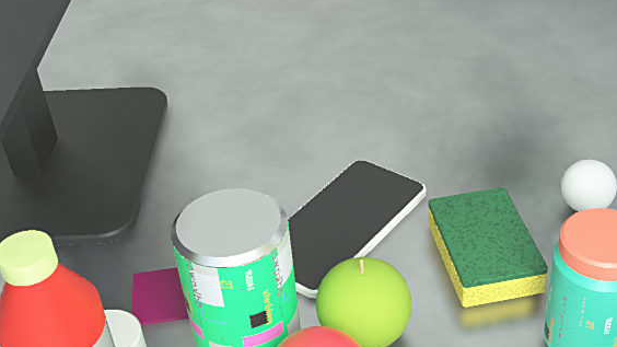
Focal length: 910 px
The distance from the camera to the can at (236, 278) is 55.5 centimetres.
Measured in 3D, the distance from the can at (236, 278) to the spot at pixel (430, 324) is 16.1 centimetres.
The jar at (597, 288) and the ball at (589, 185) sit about 16.2 centimetres from each other.
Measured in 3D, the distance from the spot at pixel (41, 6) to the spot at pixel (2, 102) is 12.6 centimetres.
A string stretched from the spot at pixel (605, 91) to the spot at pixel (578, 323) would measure 35.0 centimetres.
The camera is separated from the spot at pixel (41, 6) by 78.5 centimetres.
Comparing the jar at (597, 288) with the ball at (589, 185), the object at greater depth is the ball.
